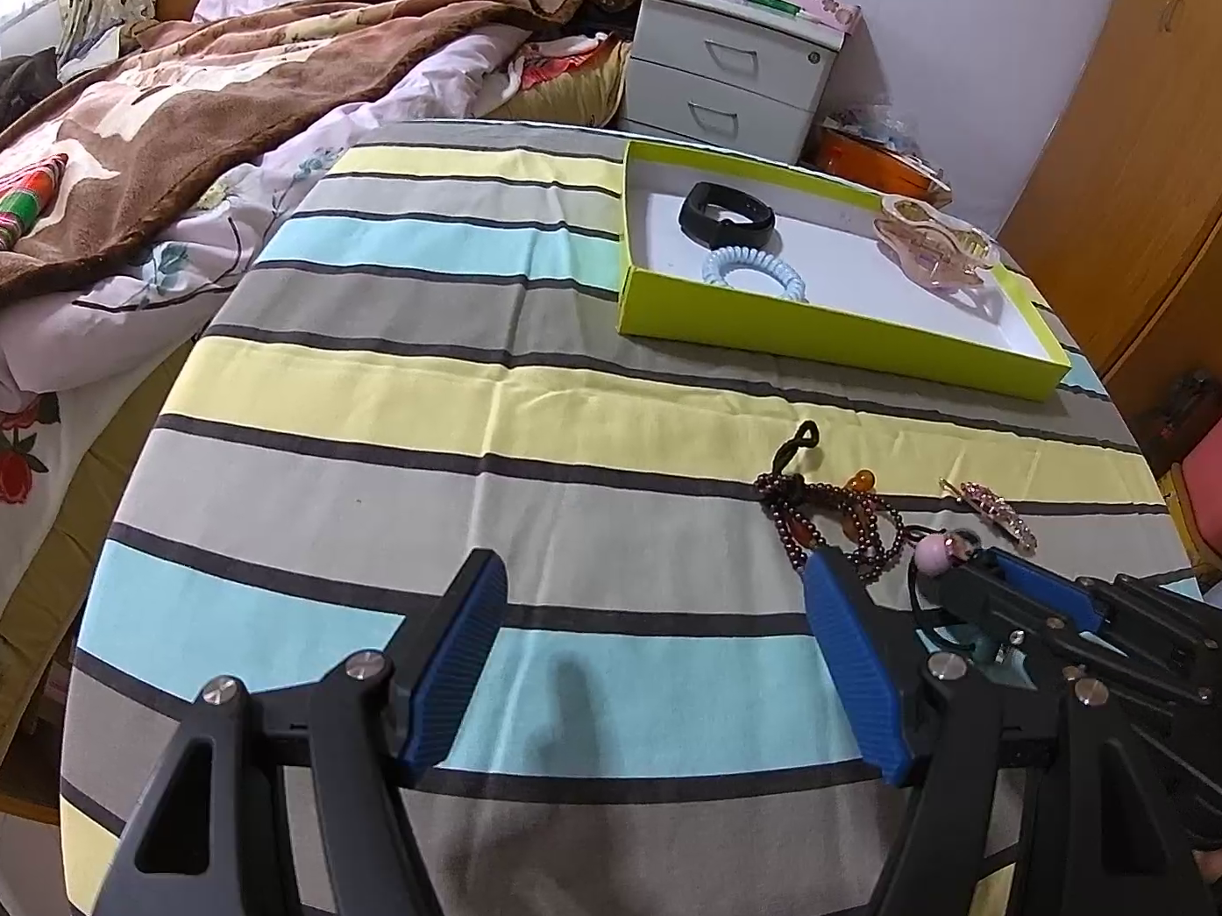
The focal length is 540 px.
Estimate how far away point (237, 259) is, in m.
0.351
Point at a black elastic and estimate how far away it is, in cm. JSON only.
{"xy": [706, 230], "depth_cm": 28.0}
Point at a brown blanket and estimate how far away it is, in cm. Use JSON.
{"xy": [312, 67], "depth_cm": 58.9}
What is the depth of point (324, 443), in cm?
16.8
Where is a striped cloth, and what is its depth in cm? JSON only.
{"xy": [420, 379], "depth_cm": 19.4}
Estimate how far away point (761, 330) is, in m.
0.232
